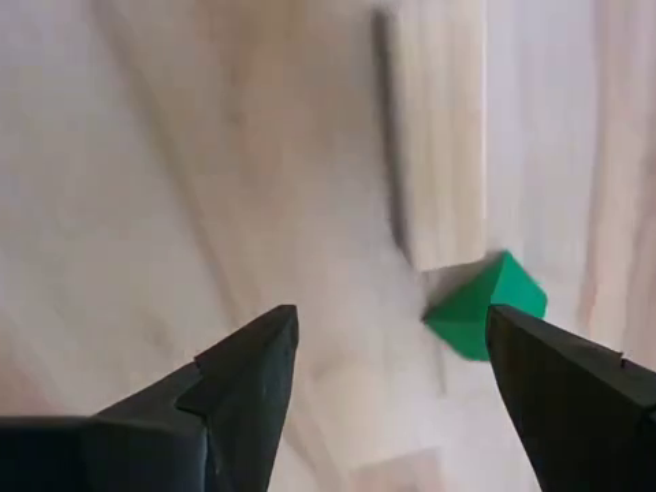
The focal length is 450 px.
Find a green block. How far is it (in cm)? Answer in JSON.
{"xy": [502, 286], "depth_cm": 15.4}
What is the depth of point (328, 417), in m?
0.187
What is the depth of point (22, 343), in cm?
14.8
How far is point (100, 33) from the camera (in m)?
0.108
